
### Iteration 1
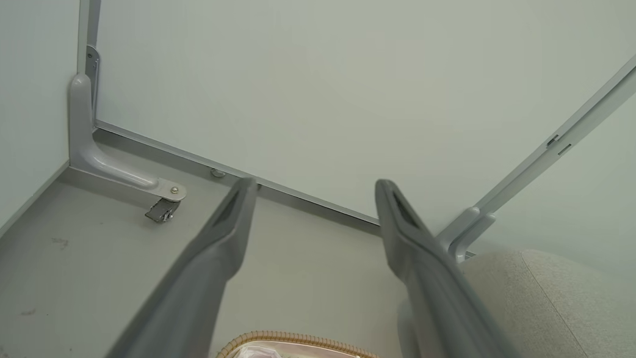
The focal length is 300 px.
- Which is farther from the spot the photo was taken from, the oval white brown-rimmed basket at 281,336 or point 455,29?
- point 455,29
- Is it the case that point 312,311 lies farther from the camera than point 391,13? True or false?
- true
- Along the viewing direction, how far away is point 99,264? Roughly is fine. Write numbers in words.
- four hundred ninety-four millimetres

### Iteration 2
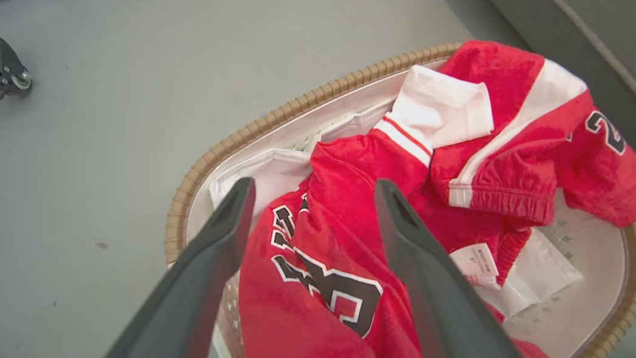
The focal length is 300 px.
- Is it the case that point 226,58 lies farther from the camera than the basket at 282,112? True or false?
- true

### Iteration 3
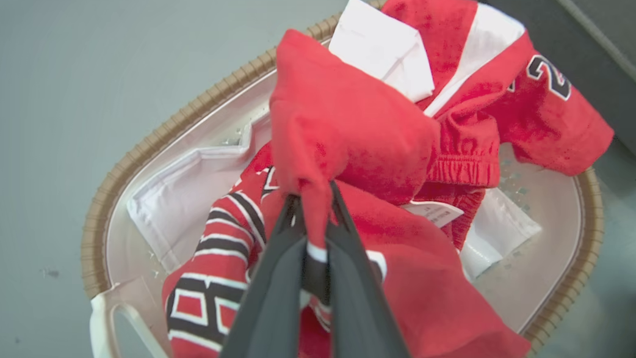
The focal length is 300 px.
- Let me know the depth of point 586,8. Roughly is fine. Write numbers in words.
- two hundred sixty-four millimetres
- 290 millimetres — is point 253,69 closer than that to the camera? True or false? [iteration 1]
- false

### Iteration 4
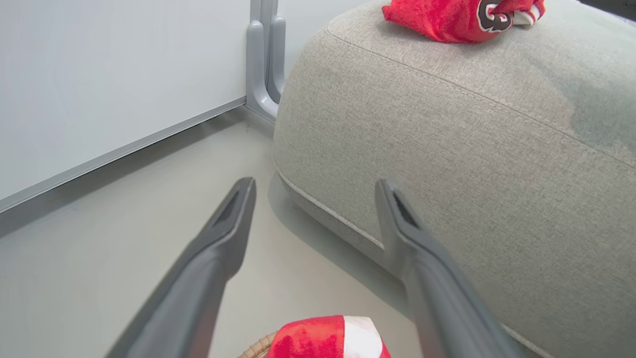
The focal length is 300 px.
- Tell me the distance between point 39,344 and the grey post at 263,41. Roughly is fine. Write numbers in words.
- six hundred fourteen millimetres
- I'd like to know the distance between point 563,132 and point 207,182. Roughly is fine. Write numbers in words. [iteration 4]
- five hundred twenty-one millimetres
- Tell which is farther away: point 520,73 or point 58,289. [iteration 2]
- point 58,289
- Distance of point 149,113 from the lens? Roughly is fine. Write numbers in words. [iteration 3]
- three hundred nineteen millimetres
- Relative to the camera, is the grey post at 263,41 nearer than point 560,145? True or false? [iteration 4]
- false
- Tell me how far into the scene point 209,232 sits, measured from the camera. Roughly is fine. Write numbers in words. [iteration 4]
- eighty millimetres
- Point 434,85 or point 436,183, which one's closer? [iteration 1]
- point 434,85
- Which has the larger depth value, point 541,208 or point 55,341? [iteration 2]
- point 55,341
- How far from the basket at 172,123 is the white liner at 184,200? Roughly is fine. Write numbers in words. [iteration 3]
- fifty-six millimetres
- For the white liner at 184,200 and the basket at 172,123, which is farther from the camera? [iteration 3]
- the white liner
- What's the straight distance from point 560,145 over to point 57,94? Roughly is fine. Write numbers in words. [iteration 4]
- five hundred sixty-four millimetres
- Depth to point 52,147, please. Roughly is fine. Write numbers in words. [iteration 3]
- three hundred millimetres
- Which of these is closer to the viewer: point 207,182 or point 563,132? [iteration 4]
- point 563,132
